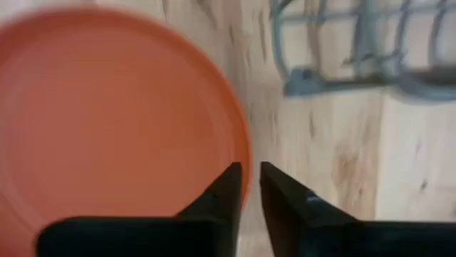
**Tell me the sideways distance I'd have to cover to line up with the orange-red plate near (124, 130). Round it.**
Left by 9 centimeters.

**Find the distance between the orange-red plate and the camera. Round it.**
18 centimeters.

